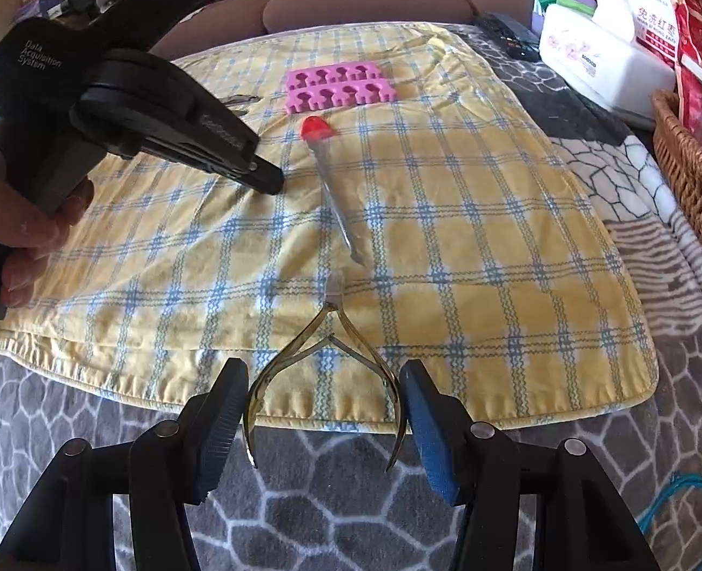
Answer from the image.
(1) At which pixel can you see a grey patterned blanket, and how far away, in mm? It may not be in the frame, in which case answer "can't see it".
Solution: x=332, y=514, 111 mm
(2) Hey, which is nearer the camera, point x=342, y=532 or point x=114, y=69?
Solution: point x=114, y=69
(3) Point to the cuticle nippers, then give the depth in mm. It may not be in the frame, in which case answer "can't see it".
Solution: x=333, y=290, 161 mm
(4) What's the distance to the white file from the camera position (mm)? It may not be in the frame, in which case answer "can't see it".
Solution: can't see it
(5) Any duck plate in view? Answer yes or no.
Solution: no
